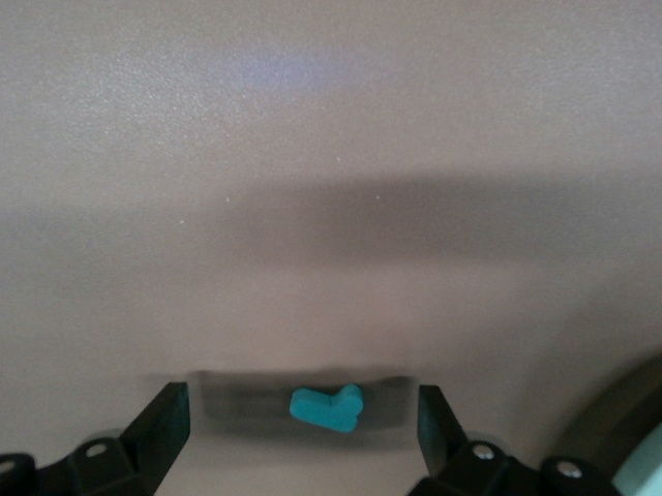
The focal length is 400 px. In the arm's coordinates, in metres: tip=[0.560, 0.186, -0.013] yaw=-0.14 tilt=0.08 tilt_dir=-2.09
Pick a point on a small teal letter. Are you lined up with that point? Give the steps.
Small teal letter: pixel (327, 406)
Where the gripper would land: (307, 395)
Error right in the image ~ 0.008 m
Error up in the image ~ 0.004 m
Image right, in the arm's axes = (cos(yaw), sin(yaw)) = (cos(-0.14), sin(-0.14)) = (0.990, -0.140)
Image up, in the arm's axes = (-sin(yaw), cos(yaw)) = (0.140, 0.990)
Move = error right * image right + error up * image up = 0.008 * (0.990, -0.140) + 0.004 * (0.140, 0.990) = (0.008, 0.003) m
New position = tip + move = (0.560, 0.186) + (0.008, 0.003) = (0.568, 0.189) m
Distance to move = sqrt(0.008**2 + 0.003**2) = 0.009 m
Lined up (within 0.02 m)? 0.009 < 0.02, so yes
